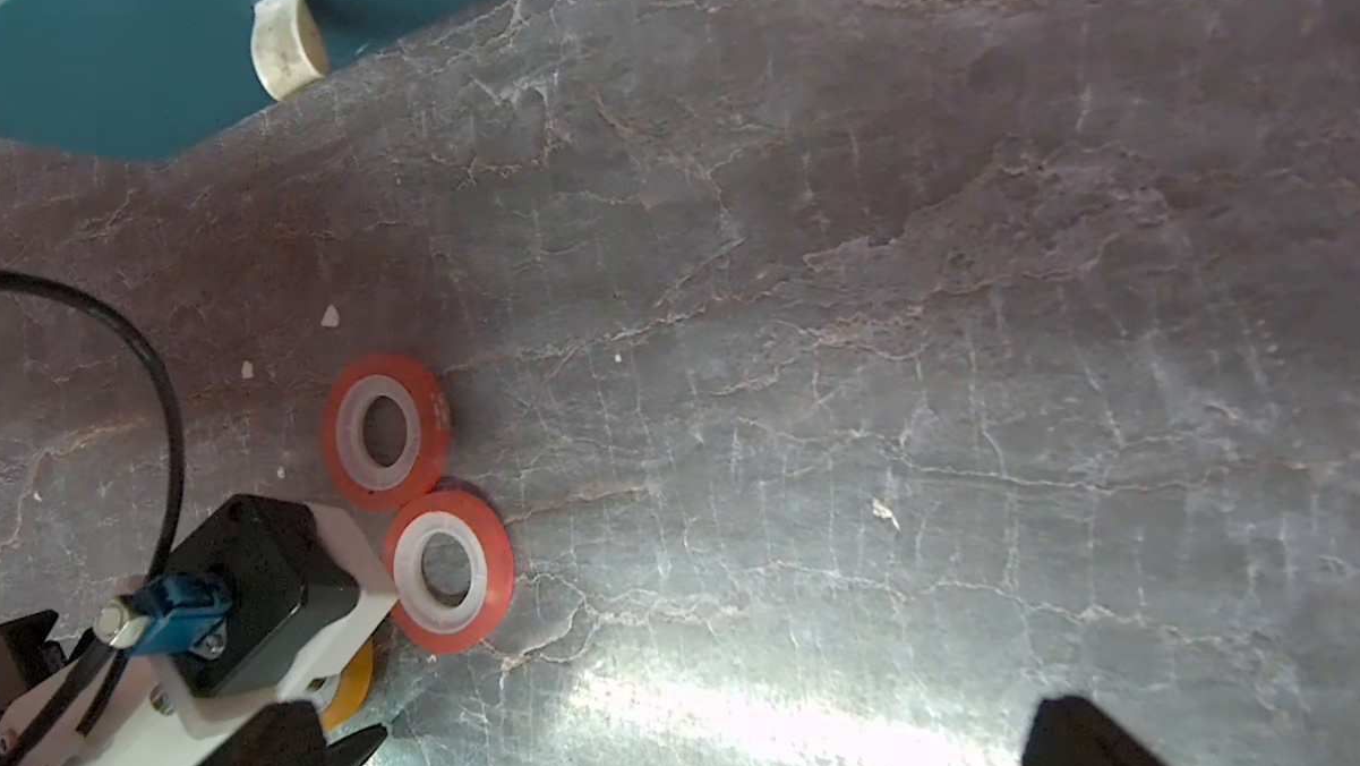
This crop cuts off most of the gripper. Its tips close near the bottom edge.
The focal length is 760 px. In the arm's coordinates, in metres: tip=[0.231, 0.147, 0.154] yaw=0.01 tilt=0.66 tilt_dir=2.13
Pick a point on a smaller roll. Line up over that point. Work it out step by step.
Smaller roll: at (453, 513)
Spot straight below the gripper: (847, 536)
Error right in the picture ≈ -0.136 m
Error up in the picture ≈ -0.001 m
Picture right, in the arm's axes = (cos(yaw), sin(yaw)) = (cos(0.01), sin(0.01)) = (1.000, 0.010)
Picture up, in the arm's axes = (-sin(yaw), cos(yaw)) = (-0.010, 1.000)
Move = error right × picture right + error up × picture up = -0.136 × (1.000, 0.010) + (-0.001) × (-0.010, 1.000) = (-0.136, -0.002) m
New position = tip + move = (0.231, 0.147) + (-0.136, -0.002) = (0.095, 0.145) m
Distance to move = √((-0.136)² + (-0.002)²) = 0.136 m
Lined up already (within 0.02 m)? 0.136 ≥ 0.02, so no
